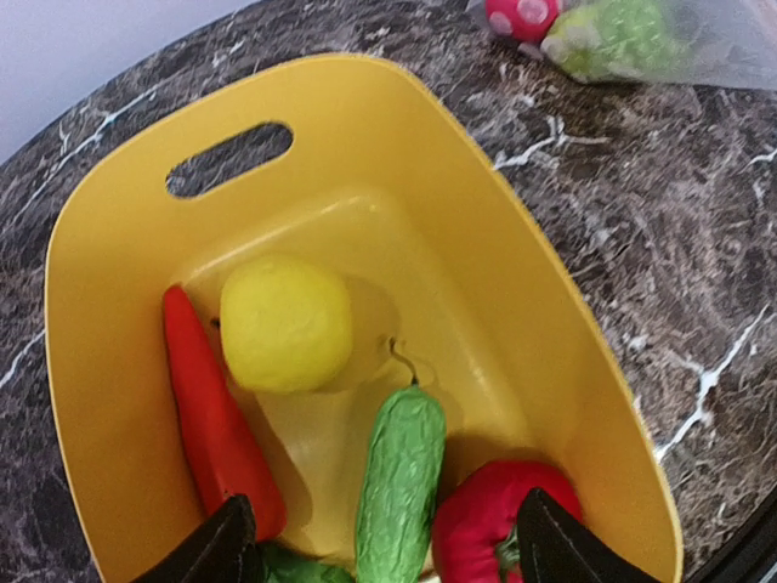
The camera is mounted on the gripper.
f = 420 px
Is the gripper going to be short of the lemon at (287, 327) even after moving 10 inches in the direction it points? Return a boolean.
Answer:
false
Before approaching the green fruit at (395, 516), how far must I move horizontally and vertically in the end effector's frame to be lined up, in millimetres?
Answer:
5 millimetres right / 87 millimetres down
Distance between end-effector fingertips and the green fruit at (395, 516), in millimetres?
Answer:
106 millimetres
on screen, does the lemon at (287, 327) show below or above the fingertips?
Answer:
above
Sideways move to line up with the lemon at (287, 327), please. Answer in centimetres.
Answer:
4.6 centimetres left
